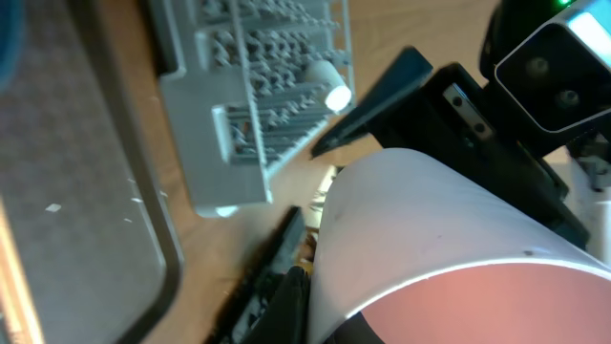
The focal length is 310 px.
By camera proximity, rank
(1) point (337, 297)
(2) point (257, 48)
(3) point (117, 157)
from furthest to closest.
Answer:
(2) point (257, 48)
(3) point (117, 157)
(1) point (337, 297)

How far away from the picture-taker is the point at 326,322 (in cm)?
6.1

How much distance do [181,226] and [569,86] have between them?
0.350 metres

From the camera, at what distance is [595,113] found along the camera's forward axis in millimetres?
127

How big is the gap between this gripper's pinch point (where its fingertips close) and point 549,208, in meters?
0.131

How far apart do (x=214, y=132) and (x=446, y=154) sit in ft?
0.751

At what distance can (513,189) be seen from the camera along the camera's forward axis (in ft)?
0.524

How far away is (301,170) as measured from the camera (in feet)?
2.331

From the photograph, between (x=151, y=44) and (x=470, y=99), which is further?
(x=151, y=44)

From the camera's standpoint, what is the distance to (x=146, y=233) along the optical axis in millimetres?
304

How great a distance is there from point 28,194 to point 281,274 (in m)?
0.370

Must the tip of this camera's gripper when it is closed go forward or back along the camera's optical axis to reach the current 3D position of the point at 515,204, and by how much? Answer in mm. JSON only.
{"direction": "forward", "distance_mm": 64}

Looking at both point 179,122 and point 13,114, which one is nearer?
point 13,114

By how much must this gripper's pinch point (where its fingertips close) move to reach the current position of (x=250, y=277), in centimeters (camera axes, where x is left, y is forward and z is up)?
(8.8, 38.9, -13.0)

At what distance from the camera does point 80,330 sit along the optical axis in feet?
0.797

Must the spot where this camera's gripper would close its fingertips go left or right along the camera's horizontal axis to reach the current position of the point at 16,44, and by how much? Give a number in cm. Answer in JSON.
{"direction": "left", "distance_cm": 15.4}

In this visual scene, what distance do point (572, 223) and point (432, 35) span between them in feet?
2.423

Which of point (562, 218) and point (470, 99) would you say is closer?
point (562, 218)

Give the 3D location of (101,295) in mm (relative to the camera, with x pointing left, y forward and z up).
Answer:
(174, 259, -104)

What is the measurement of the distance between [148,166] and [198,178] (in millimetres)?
59

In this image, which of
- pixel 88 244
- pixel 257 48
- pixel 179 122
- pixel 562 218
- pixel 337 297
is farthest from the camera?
pixel 257 48

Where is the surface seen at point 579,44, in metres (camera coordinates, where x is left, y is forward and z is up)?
(-0.104, 0.118, 0.049)

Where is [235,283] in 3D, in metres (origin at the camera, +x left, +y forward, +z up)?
(0.106, 0.453, -0.162)

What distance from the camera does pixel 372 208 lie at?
89 millimetres

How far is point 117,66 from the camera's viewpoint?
0.269 m

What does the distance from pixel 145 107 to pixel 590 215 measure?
0.407 m

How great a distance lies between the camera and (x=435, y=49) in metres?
0.773
